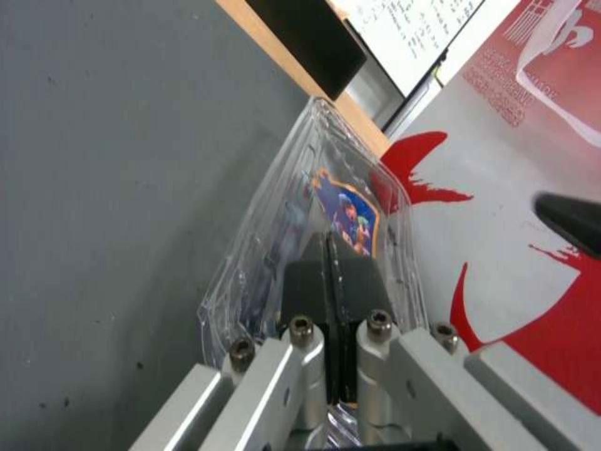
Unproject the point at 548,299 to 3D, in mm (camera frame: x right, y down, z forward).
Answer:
(179, 38, 218)

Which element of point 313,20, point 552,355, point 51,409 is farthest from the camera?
point 313,20

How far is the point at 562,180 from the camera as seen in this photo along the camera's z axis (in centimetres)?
22.7

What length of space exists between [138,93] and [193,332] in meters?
0.100

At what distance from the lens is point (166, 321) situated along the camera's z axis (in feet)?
0.334

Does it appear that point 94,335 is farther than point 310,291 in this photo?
No

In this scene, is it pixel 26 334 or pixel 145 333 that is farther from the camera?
pixel 145 333

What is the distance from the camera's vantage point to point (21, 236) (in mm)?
84

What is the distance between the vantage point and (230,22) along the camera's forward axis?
32.7 cm

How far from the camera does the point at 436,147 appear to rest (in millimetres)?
329

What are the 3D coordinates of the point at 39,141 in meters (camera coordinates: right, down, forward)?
(-0.087, -0.022, 0.102)

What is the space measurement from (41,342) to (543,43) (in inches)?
14.13

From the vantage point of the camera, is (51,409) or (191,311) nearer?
(51,409)

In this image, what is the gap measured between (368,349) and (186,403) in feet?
0.174

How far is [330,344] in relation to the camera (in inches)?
4.07

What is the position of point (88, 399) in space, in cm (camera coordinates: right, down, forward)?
(-5.3, 3.2, 7.6)

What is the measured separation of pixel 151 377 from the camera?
0.089 m

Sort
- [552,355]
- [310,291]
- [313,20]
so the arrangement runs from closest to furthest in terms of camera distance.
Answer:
[310,291], [552,355], [313,20]

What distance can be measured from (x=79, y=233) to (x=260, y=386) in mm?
68

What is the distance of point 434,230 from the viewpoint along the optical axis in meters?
0.300

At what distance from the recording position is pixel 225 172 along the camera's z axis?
172 mm

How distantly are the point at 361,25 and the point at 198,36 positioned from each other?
2456 mm

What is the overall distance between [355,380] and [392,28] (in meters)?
2.756
